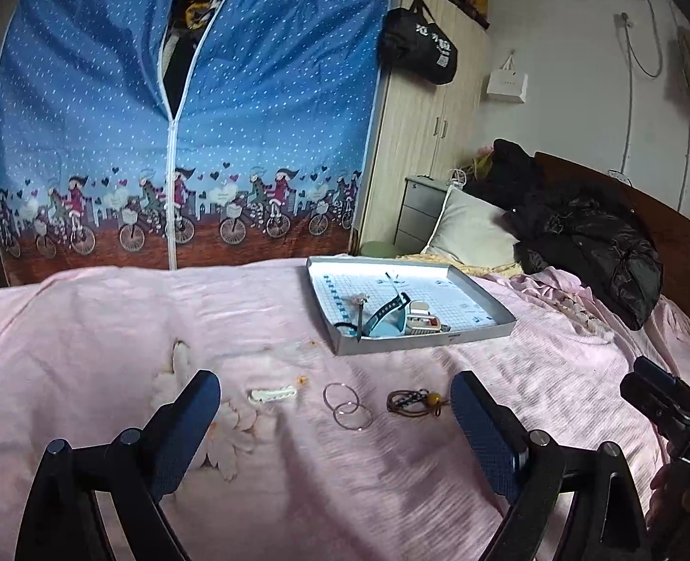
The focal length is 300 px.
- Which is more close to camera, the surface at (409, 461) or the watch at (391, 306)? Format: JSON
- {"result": "surface at (409, 461)"}
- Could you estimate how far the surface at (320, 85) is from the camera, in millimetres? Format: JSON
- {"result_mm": 909}
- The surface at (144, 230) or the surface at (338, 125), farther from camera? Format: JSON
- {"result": "surface at (338, 125)"}
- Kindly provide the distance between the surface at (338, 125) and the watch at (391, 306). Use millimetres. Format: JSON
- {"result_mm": 880}
